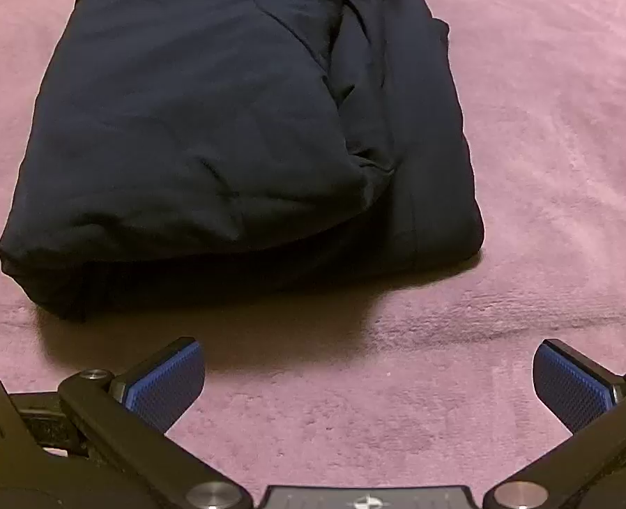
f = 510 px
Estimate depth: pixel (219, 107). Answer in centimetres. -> 22.9 centimetres
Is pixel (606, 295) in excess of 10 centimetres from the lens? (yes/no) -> yes
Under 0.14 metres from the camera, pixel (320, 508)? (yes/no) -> yes
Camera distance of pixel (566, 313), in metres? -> 0.259 metres
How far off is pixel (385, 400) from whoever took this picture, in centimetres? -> 24.7 centimetres
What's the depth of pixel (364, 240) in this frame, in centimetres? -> 26.7 centimetres
